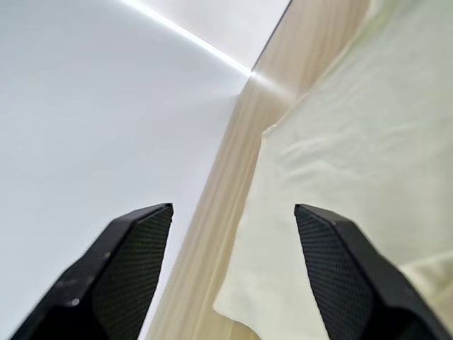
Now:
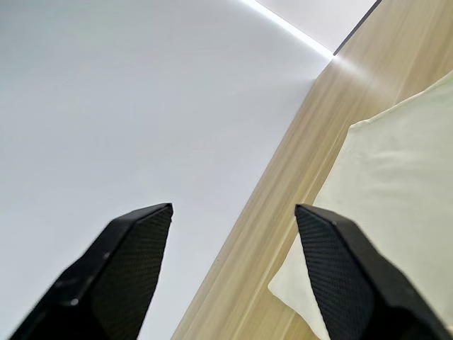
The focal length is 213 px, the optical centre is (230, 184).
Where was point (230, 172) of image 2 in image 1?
[168, 192]
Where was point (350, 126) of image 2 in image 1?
[263, 133]
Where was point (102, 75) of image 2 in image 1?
out of view
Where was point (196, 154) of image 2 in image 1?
[127, 178]
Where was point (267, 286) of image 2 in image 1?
[212, 306]
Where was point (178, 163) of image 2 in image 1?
[107, 191]
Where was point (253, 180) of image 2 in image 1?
[193, 197]
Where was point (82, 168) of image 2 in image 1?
out of view
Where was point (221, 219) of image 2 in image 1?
hidden
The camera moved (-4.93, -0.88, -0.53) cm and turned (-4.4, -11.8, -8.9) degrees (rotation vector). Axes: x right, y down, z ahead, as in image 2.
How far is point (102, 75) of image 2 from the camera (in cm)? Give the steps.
In image 1: out of view, so can't triangulate
Depth by eye ≈ 64.8 cm
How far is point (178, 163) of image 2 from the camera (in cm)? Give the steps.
In image 1: (107, 191)
Lens distortion: small
Without the rotation = (107, 191) rotated by (4.4, 11.8, 8.9) degrees = (161, 160)
Parallax in x = 161 − 178 = -17 px
Pixels from centre = 161 − 230 = -69 px
Depth = (focal length × move right − pixels from centre × move ahead) / parallax = (213 × (-4.93) − (-69) × (-0.53)) / (-17) = (-1050.09 − 36.57) / (-17) = -1086.66 / (-17) = 63.9 cm
